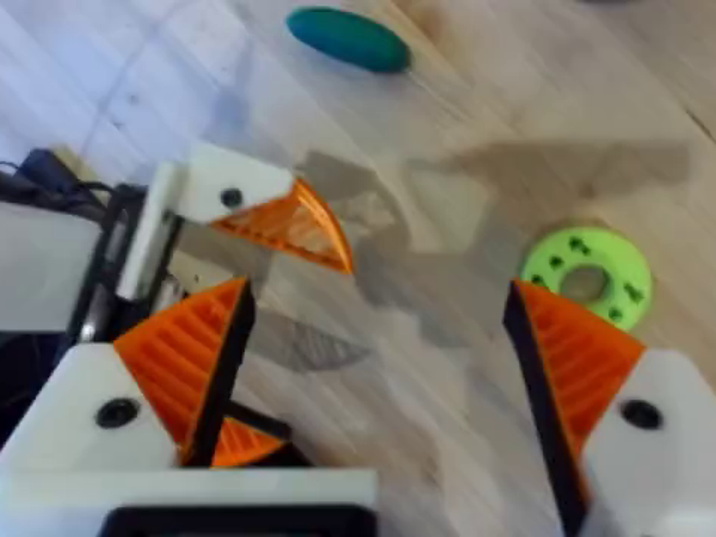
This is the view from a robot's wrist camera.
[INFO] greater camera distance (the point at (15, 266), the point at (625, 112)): The point at (625, 112).
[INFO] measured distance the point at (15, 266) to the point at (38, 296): 1.8 cm.
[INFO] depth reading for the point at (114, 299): 27.7 cm.
